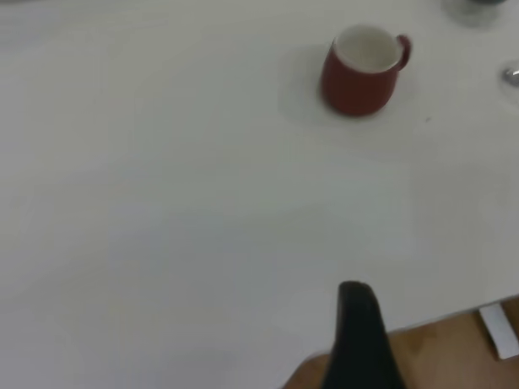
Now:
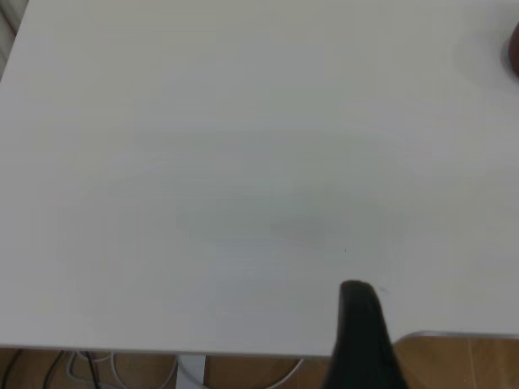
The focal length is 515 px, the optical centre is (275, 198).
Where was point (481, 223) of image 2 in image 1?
[337, 243]
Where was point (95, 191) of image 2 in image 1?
out of view
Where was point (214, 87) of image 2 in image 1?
[68, 178]
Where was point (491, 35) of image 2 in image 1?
[306, 77]
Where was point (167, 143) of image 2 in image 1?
[34, 247]
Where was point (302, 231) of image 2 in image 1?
[189, 295]
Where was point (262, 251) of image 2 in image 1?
[156, 325]
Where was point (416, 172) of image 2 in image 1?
[275, 213]
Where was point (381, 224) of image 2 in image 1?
[256, 268]
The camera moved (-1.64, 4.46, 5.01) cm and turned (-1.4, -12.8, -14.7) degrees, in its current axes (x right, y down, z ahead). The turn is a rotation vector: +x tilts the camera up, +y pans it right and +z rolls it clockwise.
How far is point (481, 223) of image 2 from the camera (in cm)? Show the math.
Same point in image 1: (337, 243)
Lens distortion: small
Without the rotation = (337, 243) rotated by (1.4, 12.8, 14.7) degrees = (445, 263)
Parallax in y = 263 - 223 = 40 px
Pixels from centre = 263 - 198 = 65 px
Depth = (focal length · move down - pixels from centre · move ahead) / parallax = (515 · 4.46 - 65 · 5.01) / 40 = (2296.9 - 325.65) / 40 = 1971.25 / 40 = 49.3 cm
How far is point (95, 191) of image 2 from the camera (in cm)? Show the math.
Same point in image 1: out of view, so can't triangulate
Depth ≈ 52.5 cm
